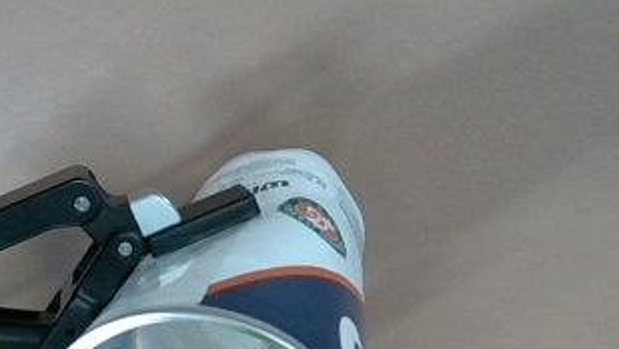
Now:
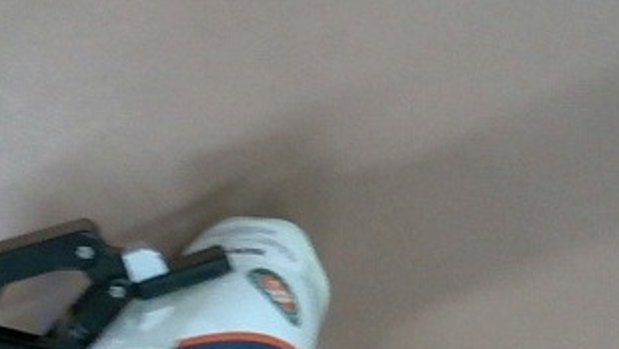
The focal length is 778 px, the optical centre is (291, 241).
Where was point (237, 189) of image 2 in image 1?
[249, 120]
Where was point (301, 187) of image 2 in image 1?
[320, 108]
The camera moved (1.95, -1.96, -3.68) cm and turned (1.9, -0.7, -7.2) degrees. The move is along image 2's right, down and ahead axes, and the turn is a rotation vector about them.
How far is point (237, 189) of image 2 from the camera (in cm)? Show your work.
Same point in image 1: (249, 120)
Lens distortion: small
Corrected for the turn = (249, 120) rotated by (-1.9, 0.7, 7.2) degrees = (272, 143)
Disparity in y = 143 − 189 = -46 px
Pixels from centre = 143 − 241 = -98 px
Depth = (focal length × move down − pixels from centre × move ahead) ÷ disparity = (778 × (-1.96) − (-98) × (-3.68)) ÷ (-46) = (-1524.88 − 360.64) ÷ (-46) = -1885.52 ÷ (-46) = 41.0 cm
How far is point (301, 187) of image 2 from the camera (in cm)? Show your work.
Same point in image 1: (320, 108)
Lens distortion: small
Corrected for the turn = (320, 108) rotated by (-1.9, 0.7, 7.2) degrees = (344, 140)
Disparity in y = 140 − 187 = -47 px
Pixels from centre = 140 − 241 = -101 px
Depth = (focal length × move down − pixels from centre × move ahead) ÷ disparity = (778 × (-1.96) − (-101) × (-3.68)) ÷ (-47) = (-1524.88 − 371.68) ÷ (-47) = -1896.56 ÷ (-47) = 40.4 cm
